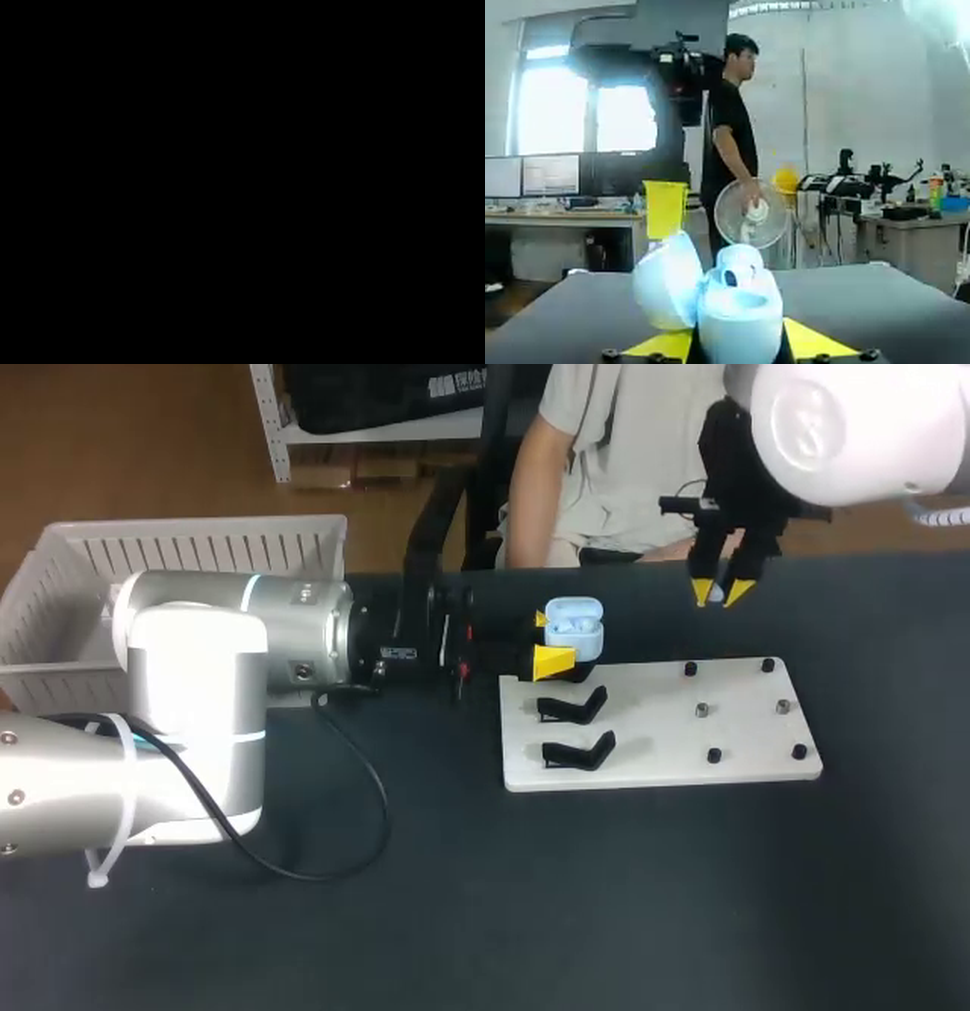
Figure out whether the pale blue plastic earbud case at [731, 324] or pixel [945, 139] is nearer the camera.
The pale blue plastic earbud case at [731, 324] is closest.

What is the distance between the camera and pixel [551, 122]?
Estimated at 2.79m.

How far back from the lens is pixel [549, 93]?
I'd estimate 2.80m.

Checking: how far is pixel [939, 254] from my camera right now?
The depth is 1.43m.

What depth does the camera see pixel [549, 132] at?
About 2.79m.

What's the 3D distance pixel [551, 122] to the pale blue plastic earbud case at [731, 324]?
3.16m

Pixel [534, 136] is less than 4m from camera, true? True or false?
true

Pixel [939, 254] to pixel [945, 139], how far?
I get 1.79m.

